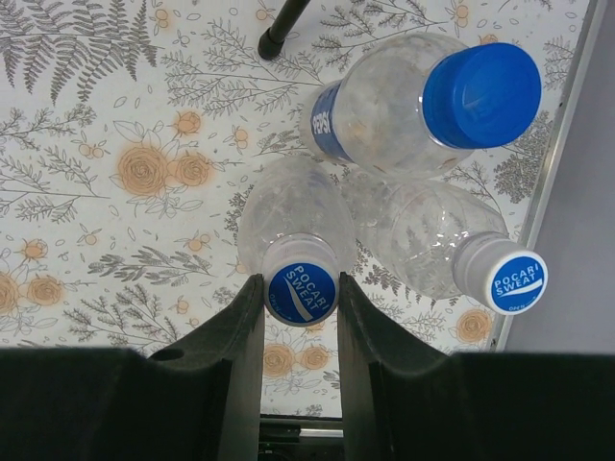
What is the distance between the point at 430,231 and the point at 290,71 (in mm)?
198

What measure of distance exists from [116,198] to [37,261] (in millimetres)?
90

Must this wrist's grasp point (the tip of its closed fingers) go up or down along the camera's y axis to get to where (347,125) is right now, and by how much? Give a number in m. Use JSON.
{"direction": "up", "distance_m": 0.070}

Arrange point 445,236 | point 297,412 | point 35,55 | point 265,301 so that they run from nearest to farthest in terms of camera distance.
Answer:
point 265,301, point 445,236, point 35,55, point 297,412

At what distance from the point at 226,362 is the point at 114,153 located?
0.302 metres

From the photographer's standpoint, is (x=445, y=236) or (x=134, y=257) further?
(x=134, y=257)

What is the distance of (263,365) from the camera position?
0.107 m

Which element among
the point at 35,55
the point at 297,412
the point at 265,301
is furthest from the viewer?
the point at 297,412

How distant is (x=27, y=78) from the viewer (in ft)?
0.958

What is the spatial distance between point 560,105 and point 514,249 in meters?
0.290

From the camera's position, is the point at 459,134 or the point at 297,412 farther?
the point at 297,412

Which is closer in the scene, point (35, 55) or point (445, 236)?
point (445, 236)

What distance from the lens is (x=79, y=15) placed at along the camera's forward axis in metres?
0.287

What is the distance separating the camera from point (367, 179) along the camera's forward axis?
341 mm

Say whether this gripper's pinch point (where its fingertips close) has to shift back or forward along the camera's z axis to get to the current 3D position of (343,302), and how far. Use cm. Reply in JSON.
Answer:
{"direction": "back", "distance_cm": 3.2}

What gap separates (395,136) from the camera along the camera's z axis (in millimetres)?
143

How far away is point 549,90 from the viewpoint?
354mm

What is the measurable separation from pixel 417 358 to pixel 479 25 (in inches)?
14.11

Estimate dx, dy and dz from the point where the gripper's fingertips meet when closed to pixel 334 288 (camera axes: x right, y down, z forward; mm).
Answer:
(11, 0, -12)

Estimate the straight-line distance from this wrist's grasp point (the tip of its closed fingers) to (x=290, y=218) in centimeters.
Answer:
3.4

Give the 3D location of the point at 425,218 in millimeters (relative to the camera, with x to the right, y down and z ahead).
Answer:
(64, -9, 206)

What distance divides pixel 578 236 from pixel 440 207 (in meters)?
0.262

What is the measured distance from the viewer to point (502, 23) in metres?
0.333

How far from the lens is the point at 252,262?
0.578 ft

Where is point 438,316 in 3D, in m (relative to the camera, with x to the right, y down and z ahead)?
(0.138, 0.086, 0.398)

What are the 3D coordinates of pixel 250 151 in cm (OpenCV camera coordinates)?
(-5.0, -7.3, 33.0)

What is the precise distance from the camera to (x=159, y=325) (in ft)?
1.168
